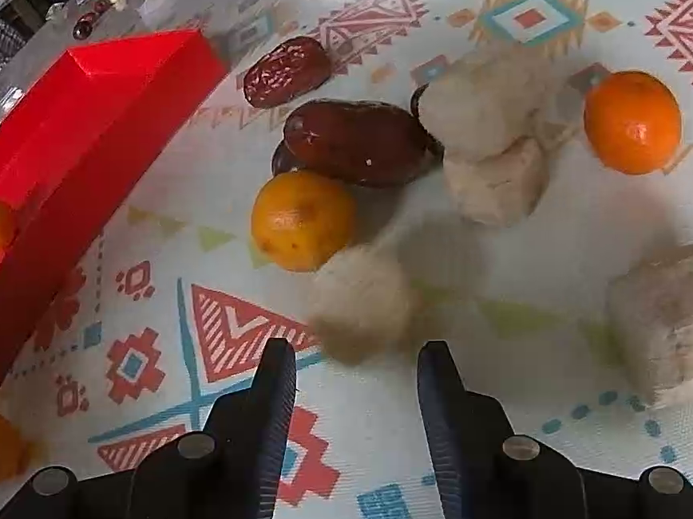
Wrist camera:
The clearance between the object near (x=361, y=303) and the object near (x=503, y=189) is 3 centimetres.
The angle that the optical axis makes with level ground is 50°.
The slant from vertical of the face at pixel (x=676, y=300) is 74°.
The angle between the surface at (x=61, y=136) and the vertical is 89°.
